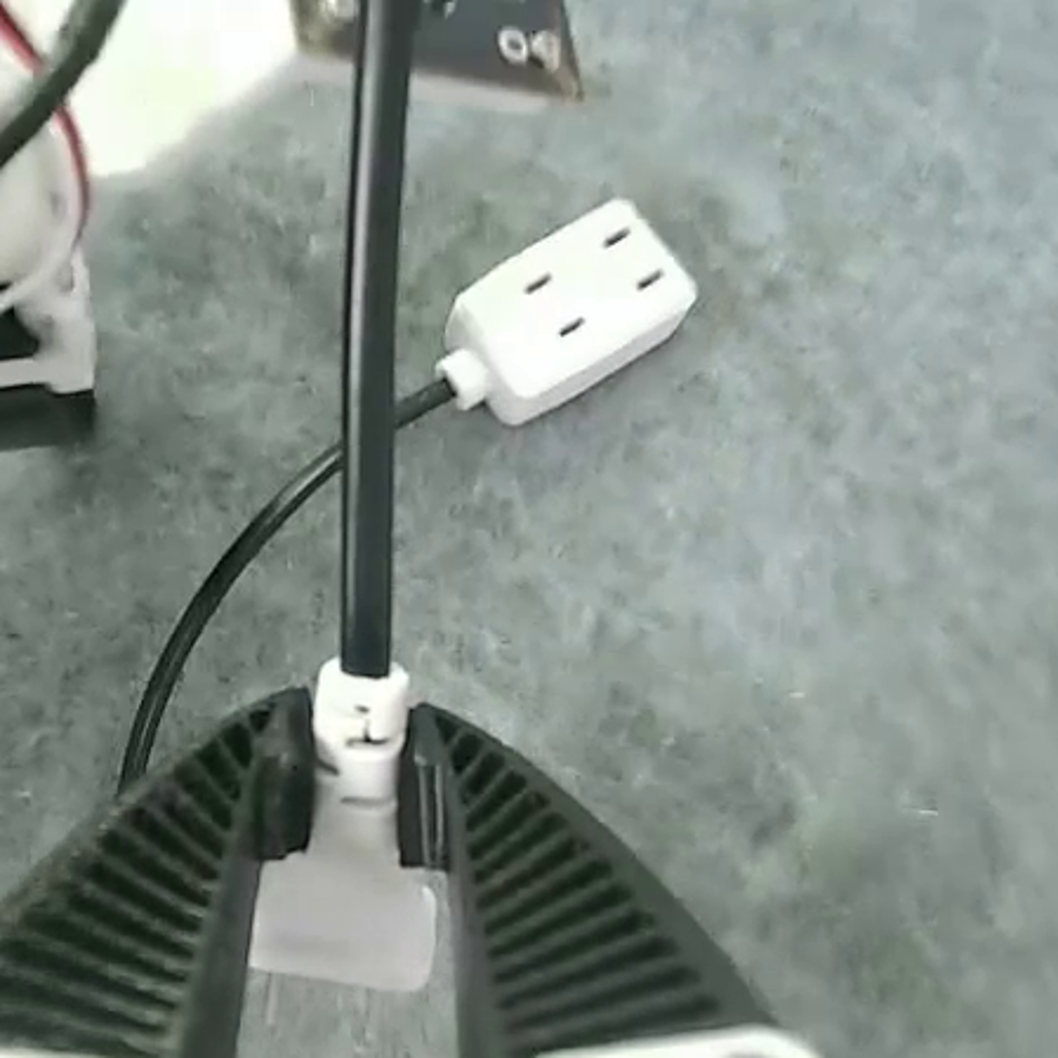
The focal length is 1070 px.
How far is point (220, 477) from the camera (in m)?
0.234
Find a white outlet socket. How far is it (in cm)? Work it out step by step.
Pixel: (571, 312)
Endpoints: (529, 249), (608, 375)
Size in the image = sqrt((608 - 529)^2 + (375 - 249)^2) = 149 px
True size: about 3.2 cm
Depth = focal length * true size / size in the image = 1070 * 3.2 / 149 = 23.0 cm
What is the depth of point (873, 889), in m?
0.231
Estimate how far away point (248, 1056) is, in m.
0.212
